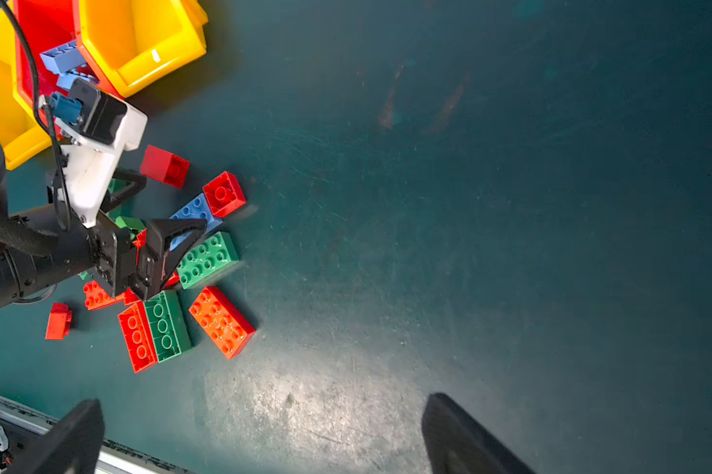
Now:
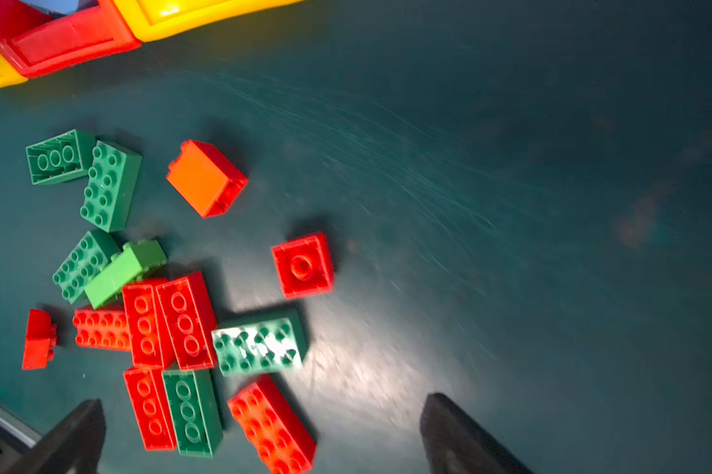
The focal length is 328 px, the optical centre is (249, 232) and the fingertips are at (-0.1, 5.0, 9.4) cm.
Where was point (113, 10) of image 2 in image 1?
[107, 82]
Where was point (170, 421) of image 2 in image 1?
[151, 340]
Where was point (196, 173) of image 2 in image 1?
[153, 158]
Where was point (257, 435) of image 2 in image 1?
[209, 324]
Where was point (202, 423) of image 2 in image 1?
[173, 332]
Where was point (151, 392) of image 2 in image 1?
[137, 324]
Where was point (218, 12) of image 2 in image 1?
[162, 71]
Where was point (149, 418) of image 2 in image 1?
[137, 345]
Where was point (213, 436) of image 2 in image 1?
[182, 341]
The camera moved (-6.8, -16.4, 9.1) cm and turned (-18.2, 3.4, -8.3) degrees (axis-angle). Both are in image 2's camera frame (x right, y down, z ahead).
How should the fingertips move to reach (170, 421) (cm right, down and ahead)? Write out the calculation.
Match in image 1: (151, 340)
Lens distortion: small
Corrected for the turn = (151, 340) rotated by (18.2, -3.4, 8.3) degrees = (127, 217)
Disparity in y = 217 - 421 = -204 px
Pixels from centre = 217 - 232 = -15 px
Depth = (focal length · move down - pixels from centre · move ahead) / disparity = (328 · (-16.4) - (-15) · 9.1) / (-204) = (-5379.2 - (-136.5)) / (-204) = -5242.7 / (-204) = 25.7 cm
Right of the camera ≈ -6.2 cm
Down from the camera ≈ 13.9 cm
Offset = (right, down, depth) - fingertips = (-6.2, 13.9, 25.7) - (-0.1, 5.0, 9.4) = (-6.1, 8.9, 16.3) cm
Is that point where the fingertips would close? no
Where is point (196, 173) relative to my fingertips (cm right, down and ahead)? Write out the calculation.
Match in image 1: (153, 158)
Lens distortion: small
Corrected for the turn = (153, 158) rotated by (18.2, -3.4, 8.3) degrees = (138, 15)
Disparity in y = 15 - 173 = -158 px
Pixels from centre = 15 - 232 = -217 px
Depth = (focal length · move down - pixels from centre · move ahead) / disparity = (328 · (-16.4) - (-217) · 9.1) / (-158) = (-5379.2 - (-1974.7)) / (-158) = -3404.5 / (-158) = 21.5 cm
Right of the camera ≈ -3.5 cm
Down from the camera ≈ -3.7 cm
Offset = (right, down, depth) - fingertips = (-3.5, -3.7, 21.5) - (-0.1, 5.0, 9.4) = (-3.4, -8.7, 12.1) cm
Is that point where the fingertips would close? no
